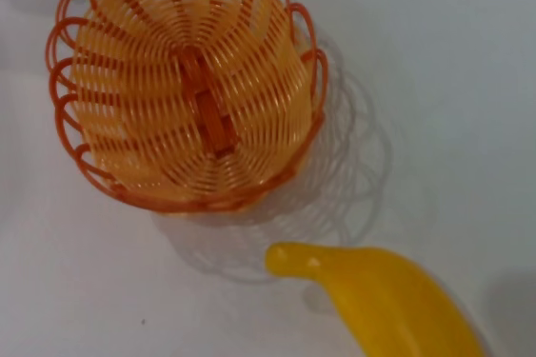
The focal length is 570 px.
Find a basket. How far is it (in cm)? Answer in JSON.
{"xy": [188, 86], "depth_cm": 31.4}
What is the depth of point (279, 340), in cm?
23.3
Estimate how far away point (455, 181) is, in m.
0.257
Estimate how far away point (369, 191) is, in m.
0.262
